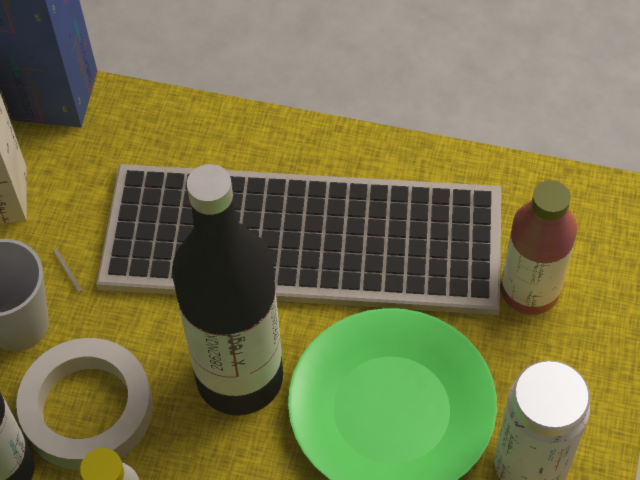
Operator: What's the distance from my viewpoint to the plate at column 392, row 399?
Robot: Roughly 1.16 m from the viewpoint.
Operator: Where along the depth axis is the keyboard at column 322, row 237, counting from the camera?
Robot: Maybe 1.24 m.
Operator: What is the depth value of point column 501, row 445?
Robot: Close to 1.08 m.
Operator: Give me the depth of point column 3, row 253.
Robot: I'd say 1.17 m.
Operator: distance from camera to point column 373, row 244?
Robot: Looks like 1.23 m.
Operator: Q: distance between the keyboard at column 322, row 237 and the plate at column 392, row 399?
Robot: Estimated: 0.17 m.
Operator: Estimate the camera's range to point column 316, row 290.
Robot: It's about 1.21 m away.
